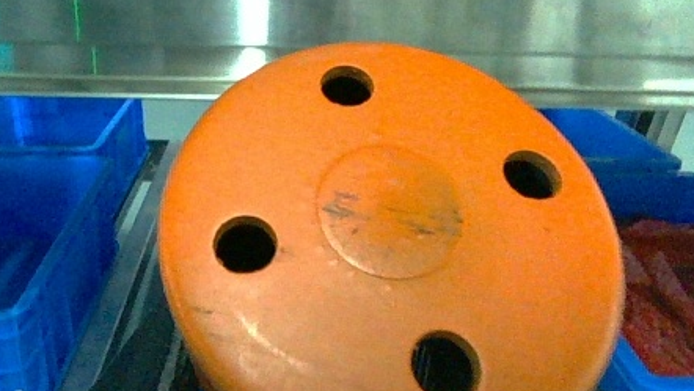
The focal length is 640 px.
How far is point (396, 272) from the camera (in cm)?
6.3
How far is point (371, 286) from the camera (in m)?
0.062
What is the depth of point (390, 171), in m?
0.064
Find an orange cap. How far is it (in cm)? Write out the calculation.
Location: (391, 230)
Edge pixels: (181, 154), (604, 365)
Size in the image = √((604 − 181)² + (365 − 154)²) = 473 px
Actual size ≈ 4.8 cm
Distance from the camera = focal length × actual size / size in the image = 640 × 4.8 / 473 = 6.5 cm
